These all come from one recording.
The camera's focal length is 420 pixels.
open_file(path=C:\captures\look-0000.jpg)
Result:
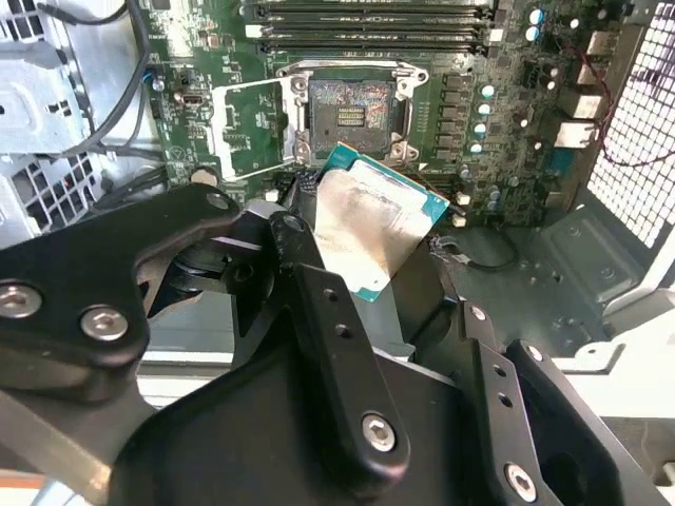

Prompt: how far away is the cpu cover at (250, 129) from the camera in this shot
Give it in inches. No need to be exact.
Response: ~12in.

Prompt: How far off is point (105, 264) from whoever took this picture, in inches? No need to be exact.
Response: ~3in.

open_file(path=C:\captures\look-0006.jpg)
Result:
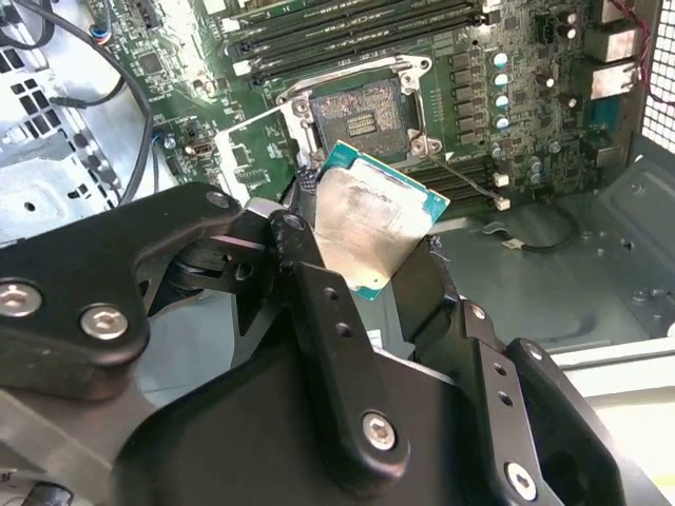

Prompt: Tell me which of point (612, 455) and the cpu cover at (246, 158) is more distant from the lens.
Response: The cpu cover at (246, 158).

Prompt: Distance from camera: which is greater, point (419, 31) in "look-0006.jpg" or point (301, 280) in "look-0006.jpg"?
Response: Point (419, 31) in "look-0006.jpg".

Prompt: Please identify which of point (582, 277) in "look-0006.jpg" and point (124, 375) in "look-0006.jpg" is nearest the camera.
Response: Point (124, 375) in "look-0006.jpg".

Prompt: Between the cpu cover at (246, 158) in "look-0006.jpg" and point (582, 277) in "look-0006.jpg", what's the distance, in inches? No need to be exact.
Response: ~9in.

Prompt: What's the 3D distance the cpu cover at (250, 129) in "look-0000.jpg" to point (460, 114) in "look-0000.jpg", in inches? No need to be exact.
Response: ~6in.

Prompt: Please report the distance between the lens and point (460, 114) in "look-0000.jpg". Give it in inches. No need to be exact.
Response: ~12in.

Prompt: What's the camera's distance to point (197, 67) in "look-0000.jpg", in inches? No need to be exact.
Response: ~11in.

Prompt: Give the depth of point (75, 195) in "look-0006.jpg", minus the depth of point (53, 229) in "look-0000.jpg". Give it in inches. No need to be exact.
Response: -2in.

